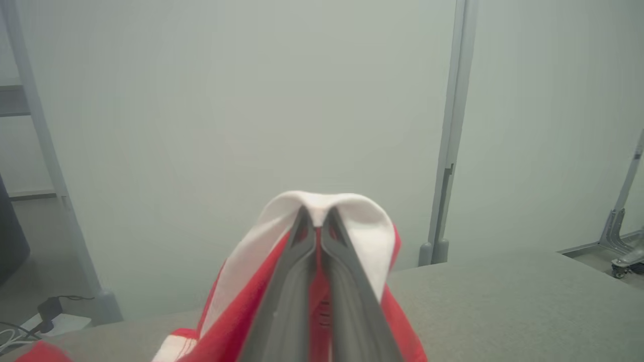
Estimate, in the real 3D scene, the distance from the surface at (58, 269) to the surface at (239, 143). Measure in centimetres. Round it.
138cm.
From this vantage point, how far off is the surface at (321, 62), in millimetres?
580mm.
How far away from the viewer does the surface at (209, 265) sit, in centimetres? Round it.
67cm.
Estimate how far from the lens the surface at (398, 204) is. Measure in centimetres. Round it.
75cm.
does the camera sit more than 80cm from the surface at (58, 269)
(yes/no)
Yes.
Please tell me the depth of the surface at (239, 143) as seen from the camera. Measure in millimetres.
591mm.
